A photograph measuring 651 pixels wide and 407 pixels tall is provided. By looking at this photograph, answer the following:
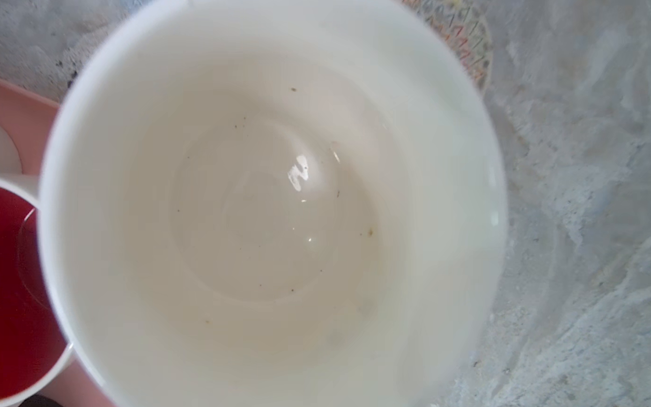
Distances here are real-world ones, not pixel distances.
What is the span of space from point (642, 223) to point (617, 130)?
0.062 m

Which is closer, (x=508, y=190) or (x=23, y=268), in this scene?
(x=23, y=268)

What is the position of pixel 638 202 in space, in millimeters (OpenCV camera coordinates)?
(204, 0, 250)

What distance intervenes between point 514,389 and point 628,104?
19.0 centimetres

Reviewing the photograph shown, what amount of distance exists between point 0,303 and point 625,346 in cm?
39.6

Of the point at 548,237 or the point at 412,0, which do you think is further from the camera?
the point at 548,237

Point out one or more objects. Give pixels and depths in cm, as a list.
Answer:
- whitish crochet coaster (457, 27): 21.5 cm

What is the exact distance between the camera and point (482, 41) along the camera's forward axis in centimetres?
21.3

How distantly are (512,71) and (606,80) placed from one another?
0.062 metres

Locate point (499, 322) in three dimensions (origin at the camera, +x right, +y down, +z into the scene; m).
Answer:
(0.114, 0.076, 0.232)

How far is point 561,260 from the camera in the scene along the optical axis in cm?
24.1

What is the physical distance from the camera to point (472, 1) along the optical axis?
0.219 metres

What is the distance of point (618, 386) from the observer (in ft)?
0.833

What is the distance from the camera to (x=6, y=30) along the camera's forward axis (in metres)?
0.163

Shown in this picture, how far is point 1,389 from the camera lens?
103 mm

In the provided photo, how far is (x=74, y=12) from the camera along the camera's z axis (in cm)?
17.0

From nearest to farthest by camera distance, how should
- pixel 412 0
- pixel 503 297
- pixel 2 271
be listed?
pixel 2 271 < pixel 412 0 < pixel 503 297

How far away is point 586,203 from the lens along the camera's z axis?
0.796 ft
